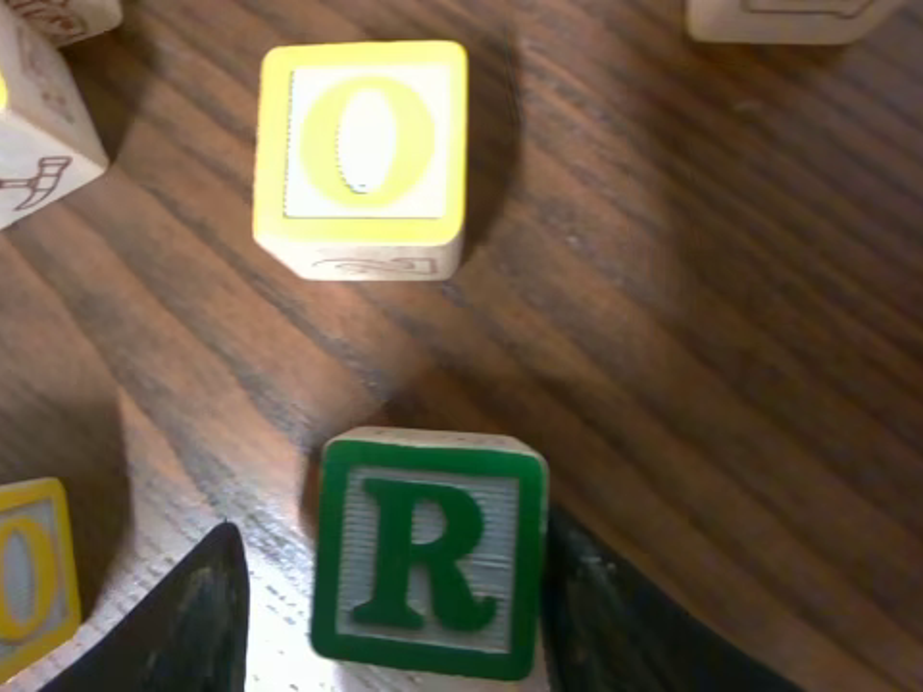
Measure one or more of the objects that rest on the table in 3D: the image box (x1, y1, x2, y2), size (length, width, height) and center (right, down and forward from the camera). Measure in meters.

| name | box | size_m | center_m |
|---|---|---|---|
| yellow letter block | [254, 40, 467, 281] | [0.031, 0.029, 0.030] | [-0.015, -0.027, 0.102] |

